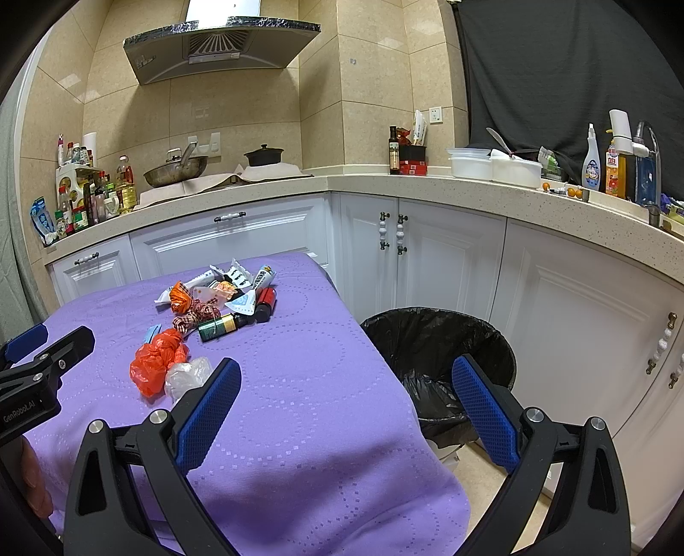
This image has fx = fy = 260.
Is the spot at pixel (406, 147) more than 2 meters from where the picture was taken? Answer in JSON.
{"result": false}
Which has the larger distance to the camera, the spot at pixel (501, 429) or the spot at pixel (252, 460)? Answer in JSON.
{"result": "spot at pixel (252, 460)"}
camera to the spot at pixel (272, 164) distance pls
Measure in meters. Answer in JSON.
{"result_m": 1.080}
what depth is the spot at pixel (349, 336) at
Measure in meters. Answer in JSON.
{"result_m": 0.318}
